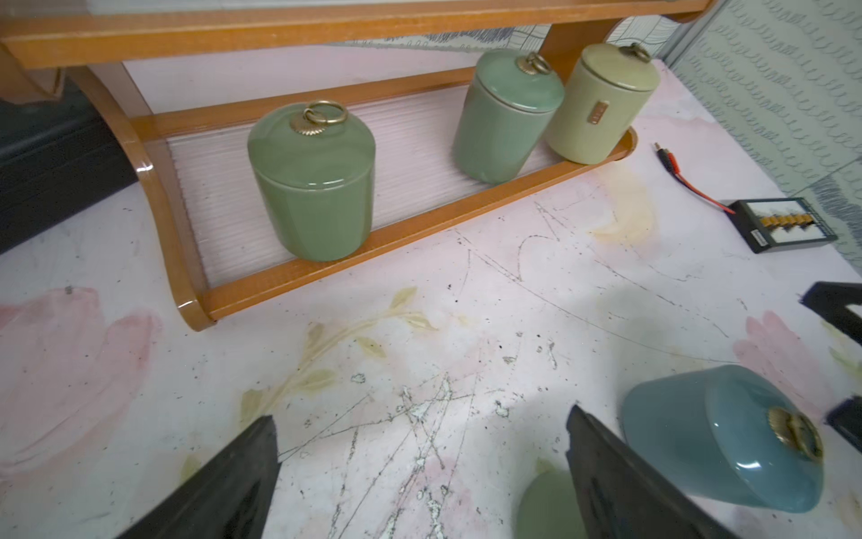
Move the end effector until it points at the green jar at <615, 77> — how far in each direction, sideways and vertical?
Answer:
right by 18 cm / up by 10 cm
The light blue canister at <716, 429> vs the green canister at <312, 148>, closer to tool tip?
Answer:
the green canister
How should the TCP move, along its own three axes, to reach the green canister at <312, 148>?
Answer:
left by 6 cm / up by 6 cm / forward by 12 cm
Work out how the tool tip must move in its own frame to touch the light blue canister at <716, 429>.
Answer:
right by 17 cm / down by 8 cm / forward by 6 cm
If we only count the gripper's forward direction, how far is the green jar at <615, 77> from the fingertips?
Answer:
26 cm
